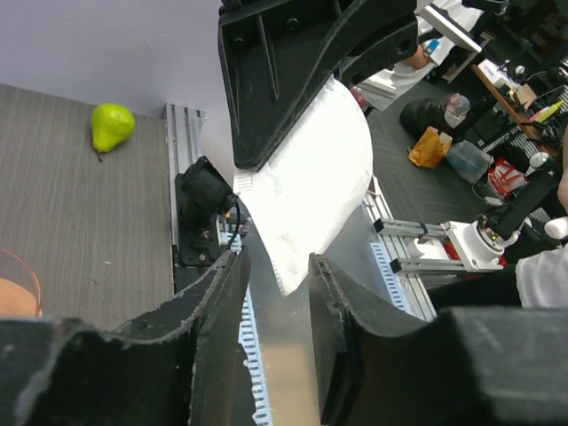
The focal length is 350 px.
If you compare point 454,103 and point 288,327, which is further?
point 454,103

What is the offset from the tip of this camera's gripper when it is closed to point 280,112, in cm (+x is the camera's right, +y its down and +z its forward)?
(0.2, -6.6, 1.3)

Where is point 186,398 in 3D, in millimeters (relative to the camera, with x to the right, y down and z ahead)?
(-18, 34, 64)

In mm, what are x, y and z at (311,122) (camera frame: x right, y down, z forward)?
(13, -45, 171)

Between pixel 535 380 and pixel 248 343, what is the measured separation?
1.849 ft

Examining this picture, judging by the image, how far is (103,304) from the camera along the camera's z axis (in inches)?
19.28

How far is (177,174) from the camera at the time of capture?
0.688 m

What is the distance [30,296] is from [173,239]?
278 mm

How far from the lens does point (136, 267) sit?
54.3cm

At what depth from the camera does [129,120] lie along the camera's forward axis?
0.633 metres

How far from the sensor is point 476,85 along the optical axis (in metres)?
3.547

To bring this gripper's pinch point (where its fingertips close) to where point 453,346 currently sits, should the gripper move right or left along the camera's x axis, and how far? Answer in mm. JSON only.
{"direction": "right", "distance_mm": 21}

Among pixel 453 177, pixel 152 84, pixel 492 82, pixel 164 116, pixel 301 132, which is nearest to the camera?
pixel 301 132

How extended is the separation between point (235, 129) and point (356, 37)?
7.4cm

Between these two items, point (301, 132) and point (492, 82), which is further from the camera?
point (492, 82)

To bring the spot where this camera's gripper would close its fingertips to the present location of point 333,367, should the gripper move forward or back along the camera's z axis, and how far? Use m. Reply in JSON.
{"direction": "back", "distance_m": 0.060}

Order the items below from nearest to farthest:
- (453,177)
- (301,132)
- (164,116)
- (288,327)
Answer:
(301,132) < (288,327) < (164,116) < (453,177)

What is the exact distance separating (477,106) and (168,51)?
3139mm

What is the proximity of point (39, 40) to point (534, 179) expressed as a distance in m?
1.133

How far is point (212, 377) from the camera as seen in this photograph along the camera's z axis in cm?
8.5

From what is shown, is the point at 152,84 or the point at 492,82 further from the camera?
the point at 492,82

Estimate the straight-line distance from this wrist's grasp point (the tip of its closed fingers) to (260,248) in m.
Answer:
0.534

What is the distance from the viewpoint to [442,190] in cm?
302.0

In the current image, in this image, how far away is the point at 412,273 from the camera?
0.842 meters

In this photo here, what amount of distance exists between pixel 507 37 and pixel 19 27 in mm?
4896

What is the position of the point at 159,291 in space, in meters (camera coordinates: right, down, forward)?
(-0.195, 0.119, 0.539)

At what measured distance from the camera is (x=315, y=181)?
0.561ft
